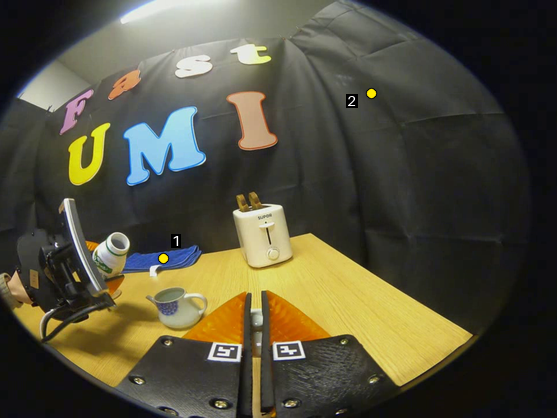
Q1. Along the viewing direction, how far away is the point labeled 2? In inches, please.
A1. 19.6 inches

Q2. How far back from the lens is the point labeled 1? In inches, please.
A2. 20.4 inches

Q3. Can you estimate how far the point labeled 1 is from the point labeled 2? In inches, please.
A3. 39.7 inches

